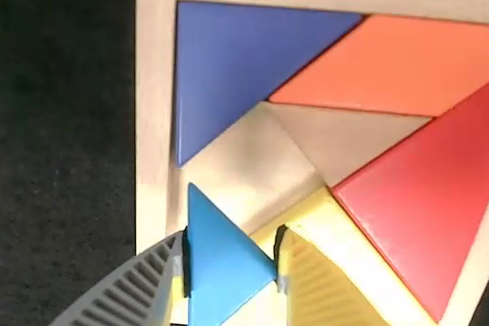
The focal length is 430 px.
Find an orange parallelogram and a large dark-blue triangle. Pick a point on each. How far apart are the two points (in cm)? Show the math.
Orange parallelogram: pixel (414, 62), depth: about 12.0 cm
Large dark-blue triangle: pixel (235, 62), depth: about 12.2 cm
Offset in the image plane: about 5.0 cm
Depth offset = 12.2 - 12.0 = 0.2 cm
Distance = sqrt(offset in the image plane^2 + depth offset^2) = sqrt(5.0^2 + 0.2^2) = 5.0 cm
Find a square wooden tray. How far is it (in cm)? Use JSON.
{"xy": [156, 100], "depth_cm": 12.7}
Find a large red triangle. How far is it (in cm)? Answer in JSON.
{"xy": [432, 212], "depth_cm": 13.8}
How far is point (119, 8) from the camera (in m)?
0.124
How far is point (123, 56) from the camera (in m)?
0.130
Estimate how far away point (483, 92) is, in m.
0.122
